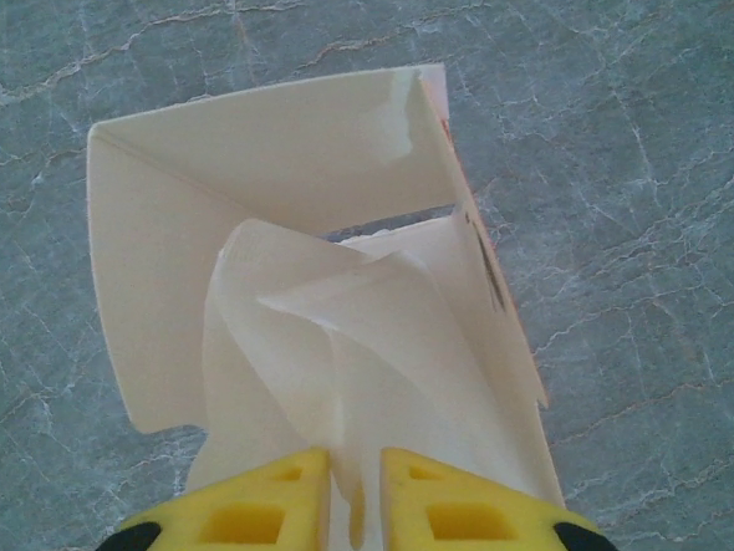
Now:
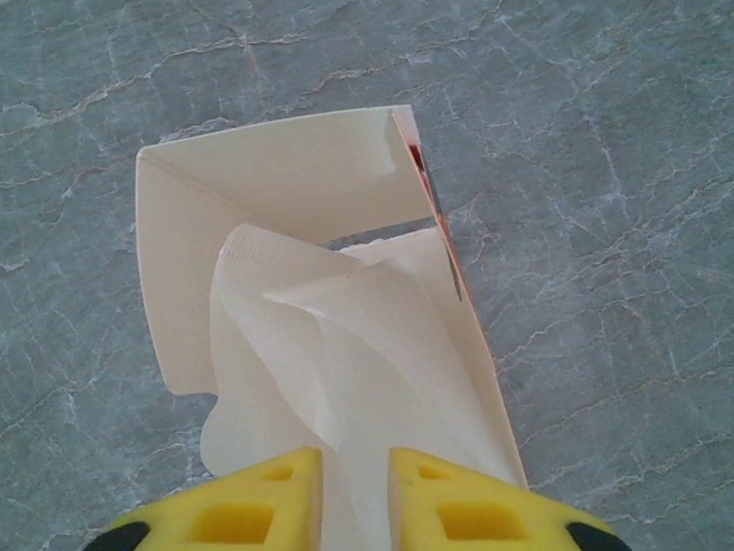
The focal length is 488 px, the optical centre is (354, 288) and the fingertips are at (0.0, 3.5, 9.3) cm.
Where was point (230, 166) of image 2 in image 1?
[206, 147]
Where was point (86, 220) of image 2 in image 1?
[59, 209]
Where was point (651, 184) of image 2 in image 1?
[685, 168]
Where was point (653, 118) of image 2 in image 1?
[689, 94]
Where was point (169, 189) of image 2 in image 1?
[130, 173]
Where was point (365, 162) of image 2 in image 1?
[376, 136]
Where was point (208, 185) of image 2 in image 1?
[179, 172]
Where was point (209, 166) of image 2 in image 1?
[179, 147]
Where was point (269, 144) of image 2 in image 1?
[254, 120]
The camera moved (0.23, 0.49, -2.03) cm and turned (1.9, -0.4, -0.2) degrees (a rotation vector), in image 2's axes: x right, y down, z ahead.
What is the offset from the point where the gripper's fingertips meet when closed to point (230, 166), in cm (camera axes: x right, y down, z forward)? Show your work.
Same point in image 1: (206, 147)
Lens distortion: small
Without the rotation = (206, 147) rotated by (-1.9, 0.4, 0.2) degrees = (211, 164)
Parallax in x = 211 - 230 = -19 px
Pixels from centre = 211 - 354 = -143 px
Depth = (focal length * move right - pixels from centre * move ahead) / parallax = (488 * 0.23 - (-143) * (-2.03)) / (-19) = (112.24 - 290.29) / (-19) = -178.05 / (-19) = 9.4 cm
Right of the camera = (x - centre x) * depth / focal length = (230 - 354) * 9.4 / 488 = -2.4 cm
Down from the camera = (y - centre y) * depth / focal length = (166 - 288) * 9.4 / 488 = -2.4 cm
From the fingertips = (right, down, depth) - fingertips = (-2.4, -2.4, 9.4) - (0.0, 3.5, 9.3) = (-2.4, -5.9, 0.1) cm
Between the fingers? no
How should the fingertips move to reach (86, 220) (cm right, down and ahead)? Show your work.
Same point in image 1: (59, 209)
Lens distortion: small
Without the rotation = (59, 209) rotated by (-1.9, 0.4, 0.2) degrees = (65, 225)
Parallax in x = 65 - 86 = -21 px
Pixels from centre = 65 - 354 = -289 px
Depth = (focal length * move right - pixels from centre * move ahead) / parallax = (488 * 0.23 - (-289) * (-2.03)) / (-21) = (112.24 - 586.67) / (-21) = -474.43 / (-21) = 22.6 cm
Right of the camera = (x - centre x) * depth / focal length = (86 - 354) * 22.6 / 488 = -12.4 cm
Down from the camera = (y - centre y) * depth / focal length = (220 - 288) * 22.6 / 488 = -3.1 cm
From the fingertips = (right, down, depth) - fingertips = (-12.4, -3.1, 22.6) - (0.0, 3.5, 9.3) = (-12.4, -6.6, 13.3) cm
Between the fingers? no
